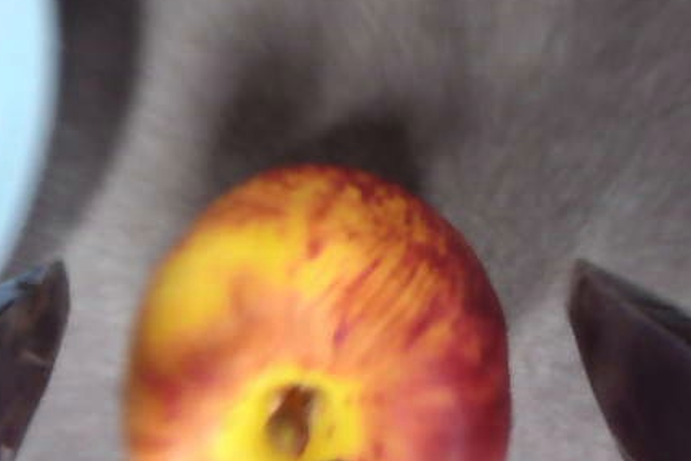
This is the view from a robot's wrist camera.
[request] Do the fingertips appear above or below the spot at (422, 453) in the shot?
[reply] above
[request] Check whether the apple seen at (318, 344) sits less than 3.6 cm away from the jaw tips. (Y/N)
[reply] Y
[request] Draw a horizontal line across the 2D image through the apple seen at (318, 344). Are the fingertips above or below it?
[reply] above
